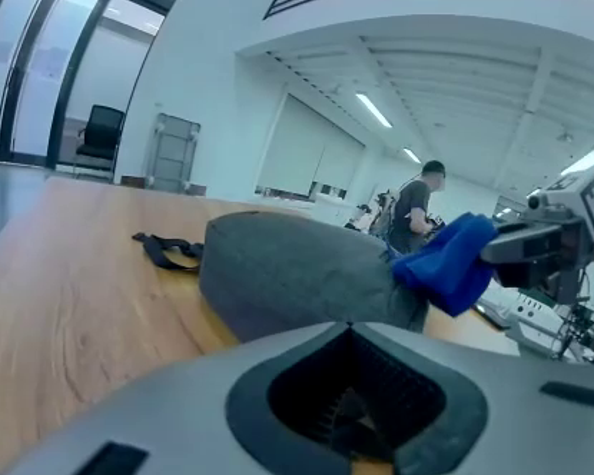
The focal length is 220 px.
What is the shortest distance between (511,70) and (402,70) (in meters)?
1.34

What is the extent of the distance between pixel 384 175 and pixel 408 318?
5.98 m

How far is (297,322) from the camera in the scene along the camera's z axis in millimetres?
190

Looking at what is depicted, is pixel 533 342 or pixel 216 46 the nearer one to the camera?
pixel 533 342

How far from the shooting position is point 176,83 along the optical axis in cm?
260.6

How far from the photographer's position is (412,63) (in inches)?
70.95

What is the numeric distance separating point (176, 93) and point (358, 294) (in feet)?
12.30

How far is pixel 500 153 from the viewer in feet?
8.81

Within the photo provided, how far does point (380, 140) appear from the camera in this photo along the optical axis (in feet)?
17.91

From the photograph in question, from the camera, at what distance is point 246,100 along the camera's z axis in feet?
11.00

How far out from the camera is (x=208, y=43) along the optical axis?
98.79 inches

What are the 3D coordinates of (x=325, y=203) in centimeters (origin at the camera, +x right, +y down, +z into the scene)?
(59.6, -71.4, 452.9)

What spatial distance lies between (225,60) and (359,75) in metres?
2.14

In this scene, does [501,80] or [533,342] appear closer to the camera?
[533,342]

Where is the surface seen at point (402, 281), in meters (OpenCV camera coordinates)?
(0.119, 0.053, 0.227)

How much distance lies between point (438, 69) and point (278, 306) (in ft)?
9.54

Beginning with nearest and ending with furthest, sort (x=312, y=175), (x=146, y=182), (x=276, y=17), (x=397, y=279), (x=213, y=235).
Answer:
(x=397, y=279), (x=213, y=235), (x=276, y=17), (x=146, y=182), (x=312, y=175)

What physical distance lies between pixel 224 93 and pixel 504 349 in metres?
4.13

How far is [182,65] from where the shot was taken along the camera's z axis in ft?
8.22

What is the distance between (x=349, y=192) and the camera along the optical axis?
6.14m

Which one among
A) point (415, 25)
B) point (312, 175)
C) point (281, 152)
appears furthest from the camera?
point (312, 175)

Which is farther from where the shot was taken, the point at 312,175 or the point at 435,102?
the point at 312,175

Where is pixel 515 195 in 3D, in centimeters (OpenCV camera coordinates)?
(535.3, -94.4, 357.3)
